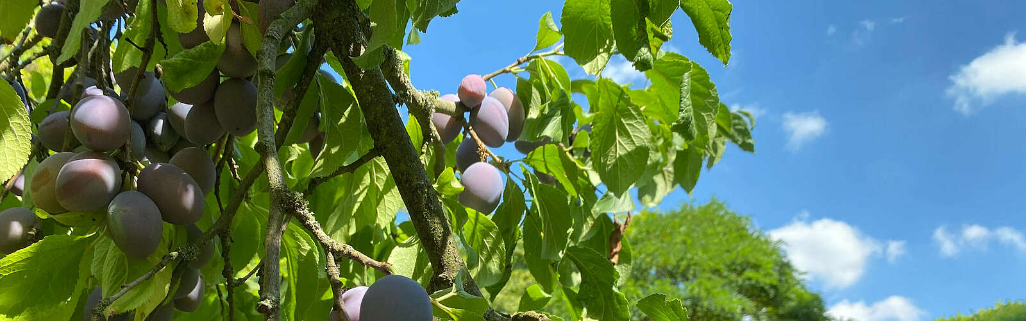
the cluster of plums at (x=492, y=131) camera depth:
71.4 cm.
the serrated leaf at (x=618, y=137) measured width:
4.8 cm.
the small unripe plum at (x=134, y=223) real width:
3.0 cm.
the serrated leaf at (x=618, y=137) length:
8.9 cm.
